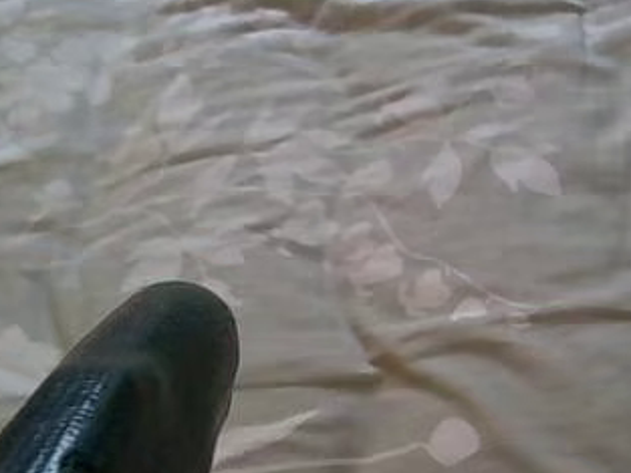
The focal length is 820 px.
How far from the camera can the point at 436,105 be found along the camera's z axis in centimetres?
42.7

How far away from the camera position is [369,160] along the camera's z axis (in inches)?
16.46

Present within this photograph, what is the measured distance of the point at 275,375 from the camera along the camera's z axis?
1.194 ft

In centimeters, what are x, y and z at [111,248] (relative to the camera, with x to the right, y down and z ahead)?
(-10.2, 0.7, 42.9)

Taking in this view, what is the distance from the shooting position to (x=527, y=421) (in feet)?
1.044

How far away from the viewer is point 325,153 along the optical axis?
42.9 cm

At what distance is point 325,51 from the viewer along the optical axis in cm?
47.2

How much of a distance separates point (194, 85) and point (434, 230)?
0.589 ft

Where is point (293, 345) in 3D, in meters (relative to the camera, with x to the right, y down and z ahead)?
(-0.010, 0.050, 0.370)

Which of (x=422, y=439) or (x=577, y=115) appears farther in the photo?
(x=577, y=115)

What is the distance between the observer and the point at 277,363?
367 mm

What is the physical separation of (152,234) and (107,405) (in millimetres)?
362

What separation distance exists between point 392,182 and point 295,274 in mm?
68

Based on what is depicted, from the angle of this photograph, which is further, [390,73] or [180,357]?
[390,73]

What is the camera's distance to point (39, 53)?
1.749ft

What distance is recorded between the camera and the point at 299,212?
0.411 meters

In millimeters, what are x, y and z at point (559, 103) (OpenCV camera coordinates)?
(124, -69, 405)

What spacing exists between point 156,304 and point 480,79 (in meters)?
0.362

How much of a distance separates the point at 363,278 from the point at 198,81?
17.5 cm

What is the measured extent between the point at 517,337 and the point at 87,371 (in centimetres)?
28.6

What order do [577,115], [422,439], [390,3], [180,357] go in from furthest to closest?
[390,3] > [577,115] > [422,439] > [180,357]

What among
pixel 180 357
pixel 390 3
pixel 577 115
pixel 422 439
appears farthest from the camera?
pixel 390 3

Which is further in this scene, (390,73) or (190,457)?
(390,73)
